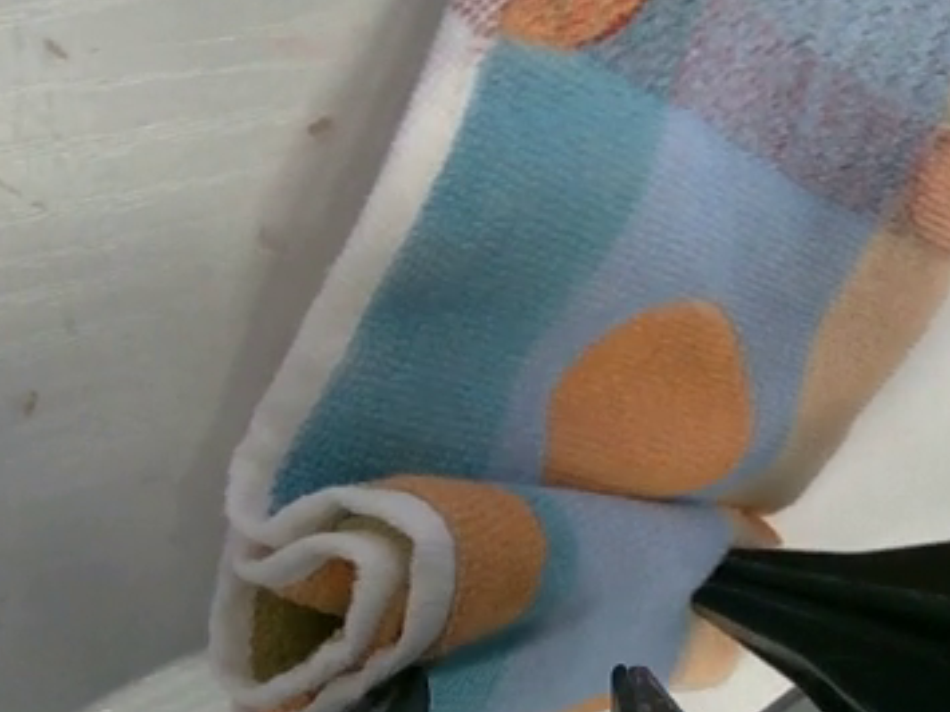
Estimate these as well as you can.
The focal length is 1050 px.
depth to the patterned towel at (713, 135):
15.2 cm
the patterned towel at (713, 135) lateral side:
right
